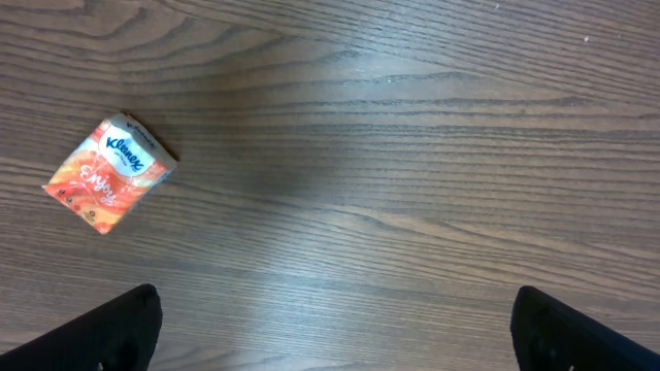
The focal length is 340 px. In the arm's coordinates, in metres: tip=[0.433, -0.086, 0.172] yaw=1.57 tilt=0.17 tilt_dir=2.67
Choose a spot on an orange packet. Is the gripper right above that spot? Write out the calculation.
Orange packet: pixel (120, 163)
Where the gripper would land: (313, 162)
Gap right in the image: about -0.135 m
Gap up in the image: about 0.007 m
Image right, in the arm's axes = (cos(yaw), sin(yaw)) = (cos(1.57), sin(1.57)) = (0.001, 1.000)
Image up, in the arm's axes = (-sin(yaw), cos(yaw)) = (-1.000, 0.001)
Move = gap right * image right + gap up * image up = -0.135 * (0.001, 1.000) + 0.007 * (-1.000, 0.001) = (-0.007, -0.135) m
Goal = tip + move = (0.433, -0.086) + (-0.007, -0.135) = (0.426, -0.221) m
Length of the move = sqrt((-0.007)^2 + (-0.135)^2) = 0.135 m
Lined up (within 0.02 m)? 0.135 >= 0.02, so no
